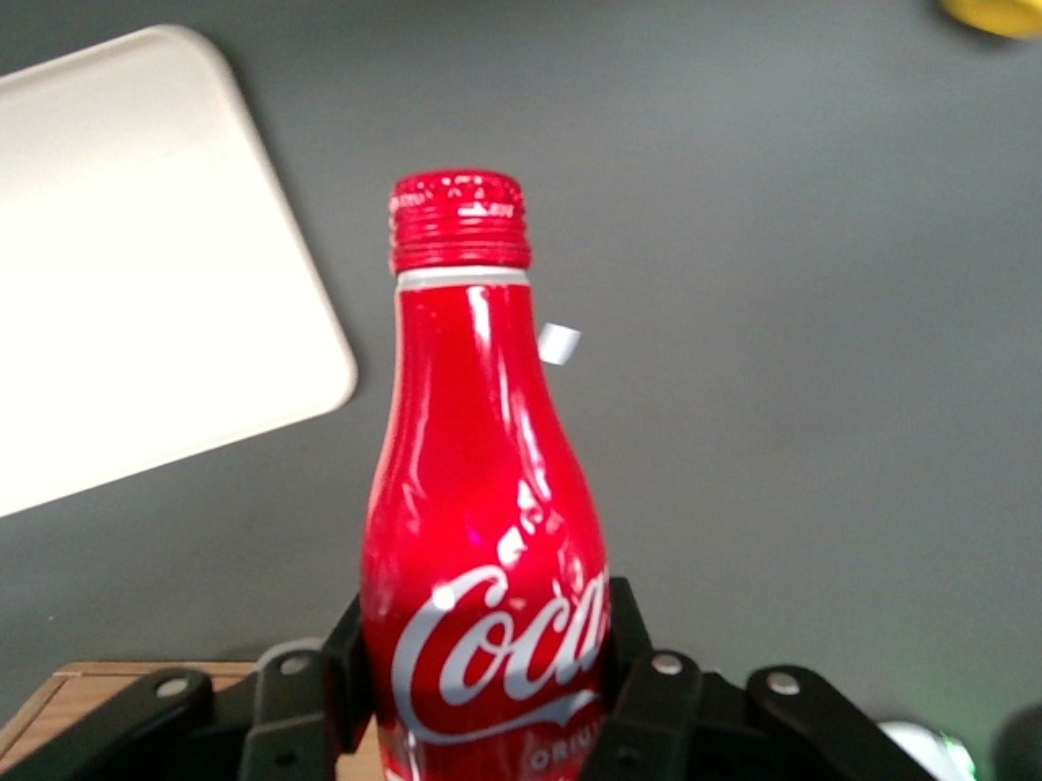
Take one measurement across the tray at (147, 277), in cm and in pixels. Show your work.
Real span ≈ 27.7 cm
Edge pixels: (57, 60), (184, 457)
Apparent span = √((184 - 57)² + (457 - 60)²) = 417 px
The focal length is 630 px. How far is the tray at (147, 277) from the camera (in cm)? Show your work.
Distance = focal length × real span / apparent span = 630 × 27.7 / 417 = 41.8 cm
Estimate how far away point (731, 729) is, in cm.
9.6
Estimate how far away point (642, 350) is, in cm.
48.5
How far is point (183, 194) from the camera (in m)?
0.42
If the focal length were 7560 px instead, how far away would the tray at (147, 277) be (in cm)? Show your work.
Distance = focal length × real span / apparent span = 7560 × 27.7 / 417 = 502.2 cm
